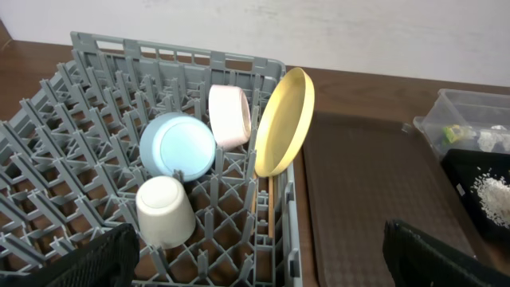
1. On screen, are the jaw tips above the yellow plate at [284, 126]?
No.
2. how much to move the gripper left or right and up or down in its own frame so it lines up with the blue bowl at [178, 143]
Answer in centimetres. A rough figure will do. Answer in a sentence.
Move the gripper 11 centimetres to the left and 9 centimetres down.
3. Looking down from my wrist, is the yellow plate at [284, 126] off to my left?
no
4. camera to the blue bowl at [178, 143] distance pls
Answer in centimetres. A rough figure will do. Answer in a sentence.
Seen from the camera, the blue bowl at [178, 143] lies at a depth of 38 centimetres.
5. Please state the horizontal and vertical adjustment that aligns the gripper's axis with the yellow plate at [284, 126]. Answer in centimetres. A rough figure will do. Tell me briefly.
It's 5 centimetres to the right and 10 centimetres down.
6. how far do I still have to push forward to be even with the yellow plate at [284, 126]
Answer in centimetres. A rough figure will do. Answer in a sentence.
The forward distance from the fingertips along the tool axis to the yellow plate at [284, 126] is 35 centimetres.
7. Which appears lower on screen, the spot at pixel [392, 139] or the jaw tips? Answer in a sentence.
The jaw tips are lower in the image.
